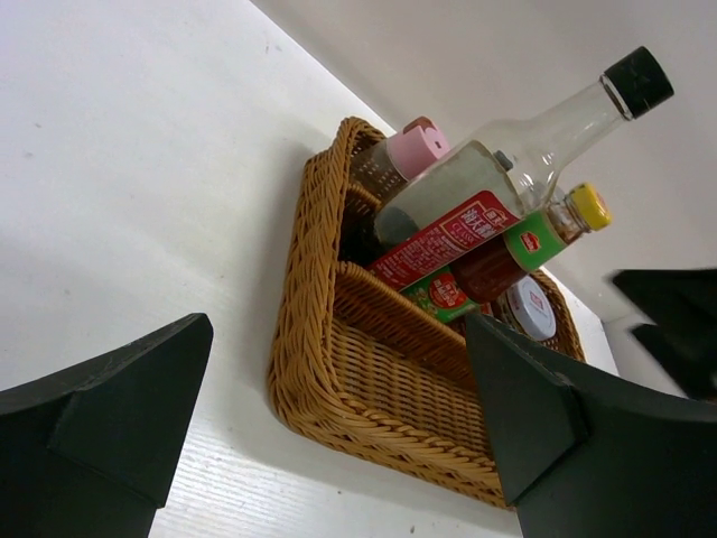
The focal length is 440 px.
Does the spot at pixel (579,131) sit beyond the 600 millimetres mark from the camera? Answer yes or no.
No.
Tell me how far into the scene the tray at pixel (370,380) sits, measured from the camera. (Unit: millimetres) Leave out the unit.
333
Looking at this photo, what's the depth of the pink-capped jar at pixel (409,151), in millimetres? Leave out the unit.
351
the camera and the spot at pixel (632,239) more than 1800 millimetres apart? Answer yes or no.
No.
